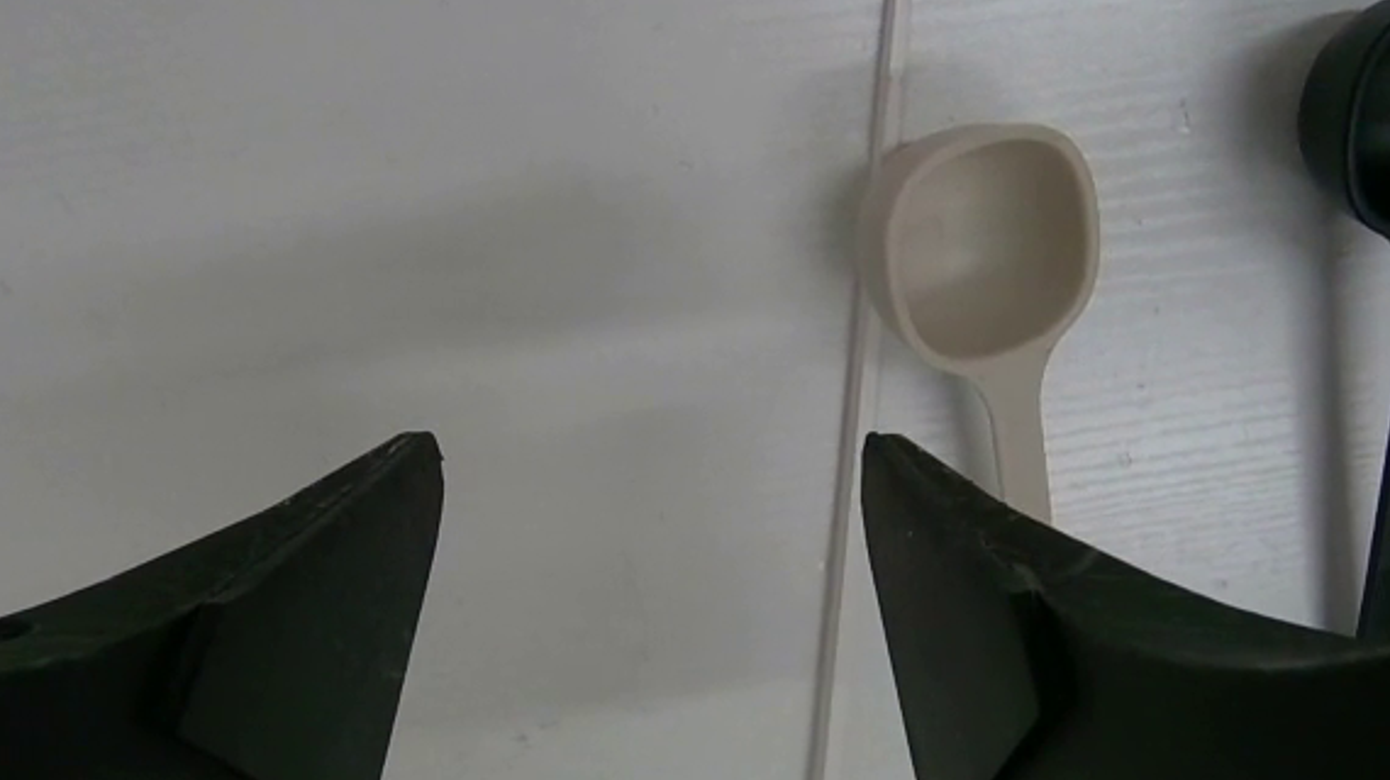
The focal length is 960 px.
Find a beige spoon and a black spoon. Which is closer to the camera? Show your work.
Beige spoon: at (979, 227), depth ≈ 20.0 cm
Black spoon: at (1381, 86), depth ≈ 17.8 cm
Comparison: 17.8 < 20.0
Answer: black spoon
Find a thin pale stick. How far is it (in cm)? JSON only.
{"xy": [844, 586], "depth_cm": 22.7}
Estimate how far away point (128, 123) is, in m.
0.208
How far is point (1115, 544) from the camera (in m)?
0.221
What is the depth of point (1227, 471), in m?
0.215
